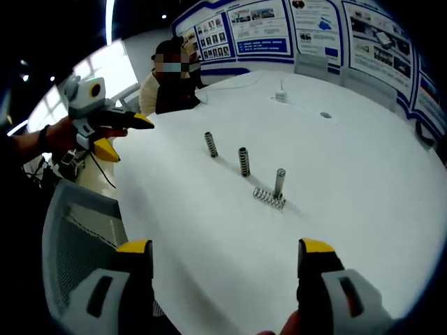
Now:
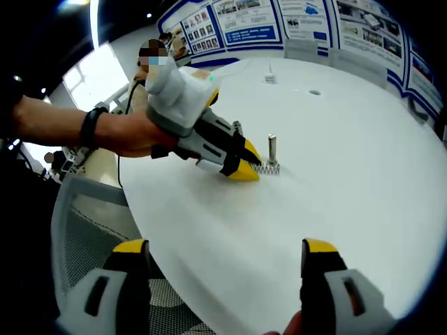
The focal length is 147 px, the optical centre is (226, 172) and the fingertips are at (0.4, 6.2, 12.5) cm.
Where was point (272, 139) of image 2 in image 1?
[280, 175]
